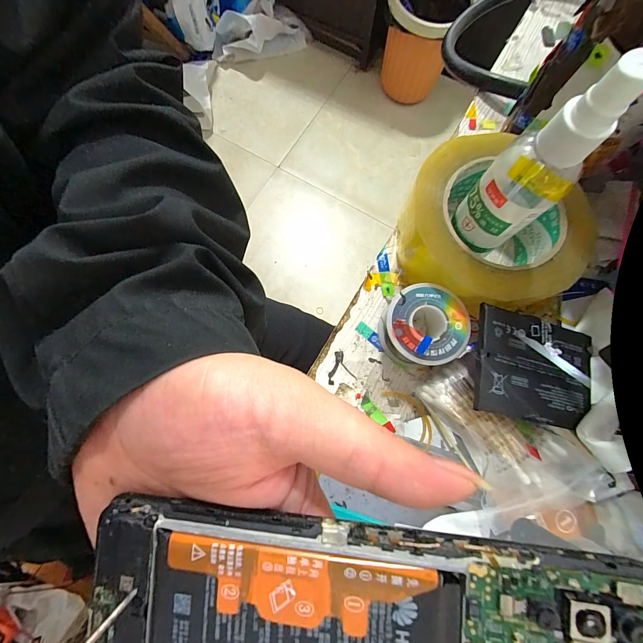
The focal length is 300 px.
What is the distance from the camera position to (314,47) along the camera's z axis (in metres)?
1.242

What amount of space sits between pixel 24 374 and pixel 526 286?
0.261 m

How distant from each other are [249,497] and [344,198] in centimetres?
115.4

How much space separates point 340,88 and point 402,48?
0.299 meters

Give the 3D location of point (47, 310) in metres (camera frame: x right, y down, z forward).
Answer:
(-0.099, -0.004, 0.109)

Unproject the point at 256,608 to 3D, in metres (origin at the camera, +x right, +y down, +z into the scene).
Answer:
(-0.019, 0.082, 0.086)

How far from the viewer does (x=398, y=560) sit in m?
0.084

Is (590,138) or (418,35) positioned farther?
(418,35)

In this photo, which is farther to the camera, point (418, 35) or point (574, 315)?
point (418, 35)

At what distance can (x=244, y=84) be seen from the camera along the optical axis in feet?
3.976

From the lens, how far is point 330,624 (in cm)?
8.4

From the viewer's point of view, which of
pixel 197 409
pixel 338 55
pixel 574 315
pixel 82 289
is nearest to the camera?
pixel 197 409

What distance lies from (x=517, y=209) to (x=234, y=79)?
144.6 centimetres

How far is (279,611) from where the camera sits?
0.085 metres

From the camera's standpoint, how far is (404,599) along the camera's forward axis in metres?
0.082

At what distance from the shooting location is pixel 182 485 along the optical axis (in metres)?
0.093

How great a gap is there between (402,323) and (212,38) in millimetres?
1496

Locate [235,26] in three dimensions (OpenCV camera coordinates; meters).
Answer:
(-0.316, -1.086, 1.104)

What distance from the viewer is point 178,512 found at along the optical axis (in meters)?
0.095

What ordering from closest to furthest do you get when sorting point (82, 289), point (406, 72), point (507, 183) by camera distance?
1. point (82, 289)
2. point (507, 183)
3. point (406, 72)

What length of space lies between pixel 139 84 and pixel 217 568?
232 millimetres

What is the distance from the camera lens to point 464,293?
197 mm

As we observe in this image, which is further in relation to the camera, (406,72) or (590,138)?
(406,72)
